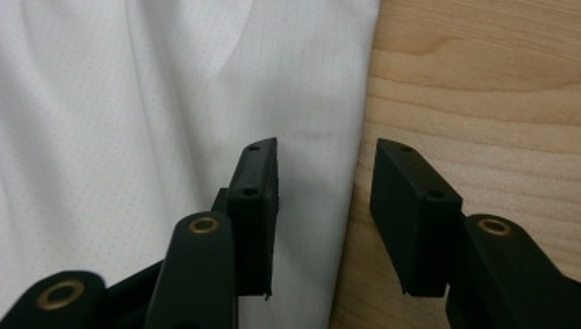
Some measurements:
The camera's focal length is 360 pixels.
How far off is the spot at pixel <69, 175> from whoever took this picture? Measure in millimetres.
124 millimetres
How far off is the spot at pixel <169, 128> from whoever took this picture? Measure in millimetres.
124 millimetres
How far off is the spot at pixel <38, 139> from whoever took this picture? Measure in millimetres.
130 millimetres
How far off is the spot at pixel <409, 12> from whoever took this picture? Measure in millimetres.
147 millimetres
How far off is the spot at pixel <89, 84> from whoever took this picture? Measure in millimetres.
137 millimetres
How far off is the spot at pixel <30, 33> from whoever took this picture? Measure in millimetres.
150 millimetres
